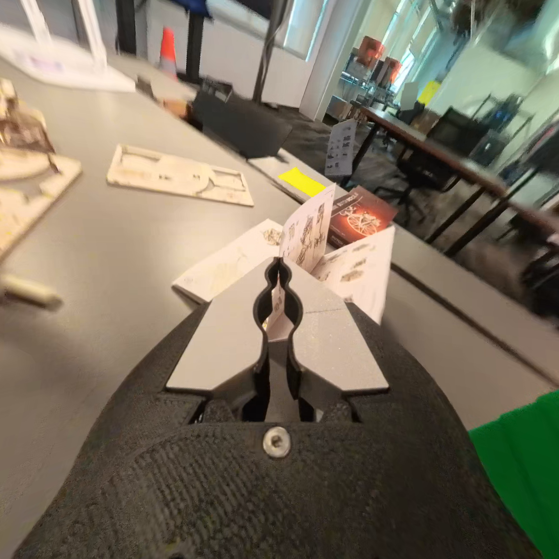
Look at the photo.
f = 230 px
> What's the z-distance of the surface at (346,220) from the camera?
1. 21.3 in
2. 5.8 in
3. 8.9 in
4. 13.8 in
4. 13.8 in
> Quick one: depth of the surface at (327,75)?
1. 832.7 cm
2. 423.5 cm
2. 423.5 cm
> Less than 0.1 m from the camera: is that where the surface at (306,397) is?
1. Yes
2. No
1. Yes
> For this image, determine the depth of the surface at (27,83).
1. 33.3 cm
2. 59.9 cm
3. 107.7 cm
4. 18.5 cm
1. 33.3 cm
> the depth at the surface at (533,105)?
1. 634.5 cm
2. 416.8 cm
2. 416.8 cm
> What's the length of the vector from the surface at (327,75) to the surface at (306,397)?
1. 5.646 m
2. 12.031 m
1. 5.646 m
